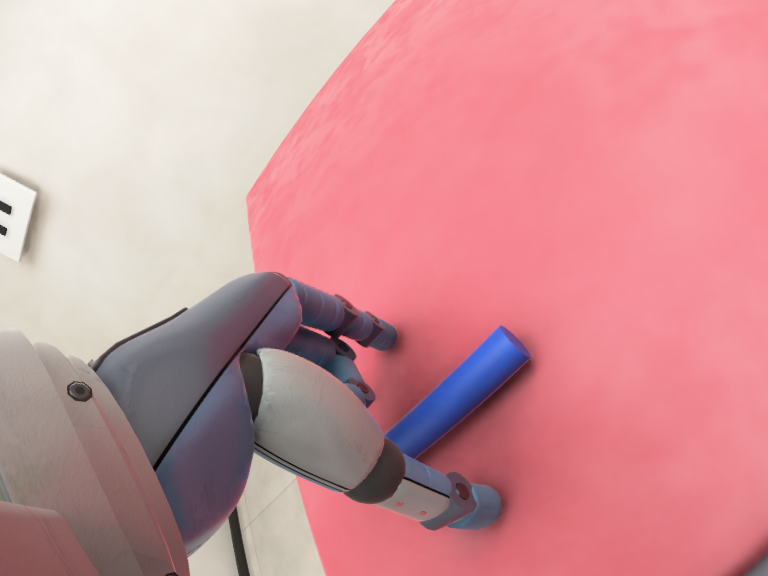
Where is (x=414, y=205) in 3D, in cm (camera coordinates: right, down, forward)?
(1.7, -4.7, 21.5)

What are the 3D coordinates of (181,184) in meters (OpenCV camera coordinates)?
(-0.694, -0.355, 1.161)

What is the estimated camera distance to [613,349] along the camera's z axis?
106 mm

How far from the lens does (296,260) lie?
0.307m

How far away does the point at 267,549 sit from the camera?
141.2 cm

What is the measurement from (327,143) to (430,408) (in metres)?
0.314

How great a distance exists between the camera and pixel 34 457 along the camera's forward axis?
0.027 metres

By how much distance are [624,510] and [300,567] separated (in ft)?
5.244

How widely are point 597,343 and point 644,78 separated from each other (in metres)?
0.121

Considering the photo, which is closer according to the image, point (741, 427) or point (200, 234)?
point (741, 427)

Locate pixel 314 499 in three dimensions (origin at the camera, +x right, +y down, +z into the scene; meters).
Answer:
(-0.037, 0.111, 0.179)

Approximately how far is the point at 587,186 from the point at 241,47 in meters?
1.238

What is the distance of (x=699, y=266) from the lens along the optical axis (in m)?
0.091

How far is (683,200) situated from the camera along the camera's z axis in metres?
0.101

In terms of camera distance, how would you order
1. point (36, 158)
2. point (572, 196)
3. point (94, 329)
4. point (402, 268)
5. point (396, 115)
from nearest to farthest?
point (572, 196) → point (402, 268) → point (396, 115) → point (36, 158) → point (94, 329)

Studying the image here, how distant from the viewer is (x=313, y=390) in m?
0.079

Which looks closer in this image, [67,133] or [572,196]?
[572,196]

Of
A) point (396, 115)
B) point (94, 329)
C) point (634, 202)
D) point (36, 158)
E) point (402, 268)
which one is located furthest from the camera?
point (94, 329)

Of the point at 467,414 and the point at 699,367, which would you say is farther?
the point at 467,414

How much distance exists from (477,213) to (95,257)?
1491mm

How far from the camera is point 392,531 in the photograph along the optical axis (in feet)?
0.451

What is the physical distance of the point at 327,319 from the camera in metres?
0.141

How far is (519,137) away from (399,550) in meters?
0.195
